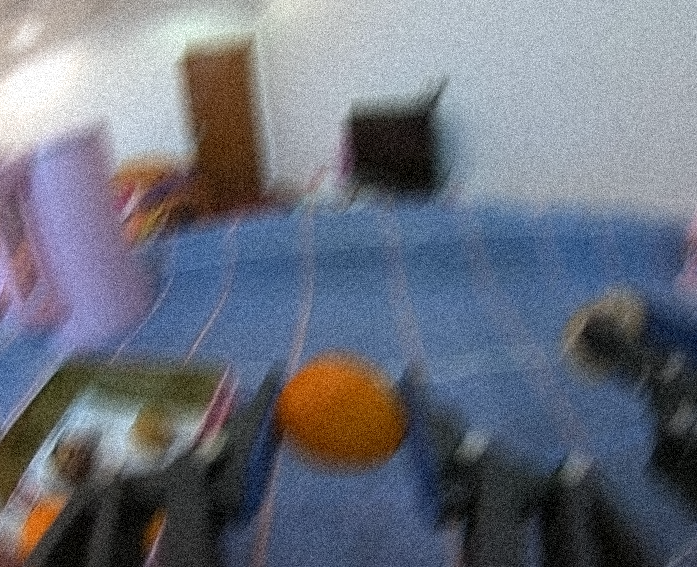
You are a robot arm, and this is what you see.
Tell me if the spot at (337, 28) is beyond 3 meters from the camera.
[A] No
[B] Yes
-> [A]
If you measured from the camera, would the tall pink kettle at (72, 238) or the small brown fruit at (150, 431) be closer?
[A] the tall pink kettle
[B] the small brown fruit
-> [B]
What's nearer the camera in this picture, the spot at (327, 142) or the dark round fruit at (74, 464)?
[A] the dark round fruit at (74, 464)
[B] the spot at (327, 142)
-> [A]
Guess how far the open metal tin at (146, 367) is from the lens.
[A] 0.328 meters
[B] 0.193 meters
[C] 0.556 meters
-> [B]
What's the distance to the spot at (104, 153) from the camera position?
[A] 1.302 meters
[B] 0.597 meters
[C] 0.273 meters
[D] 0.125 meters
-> [C]
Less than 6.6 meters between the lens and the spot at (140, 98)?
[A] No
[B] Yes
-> [B]
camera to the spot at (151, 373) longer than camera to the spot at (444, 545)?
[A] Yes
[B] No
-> [A]
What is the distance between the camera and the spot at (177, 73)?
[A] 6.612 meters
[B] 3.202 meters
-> [B]
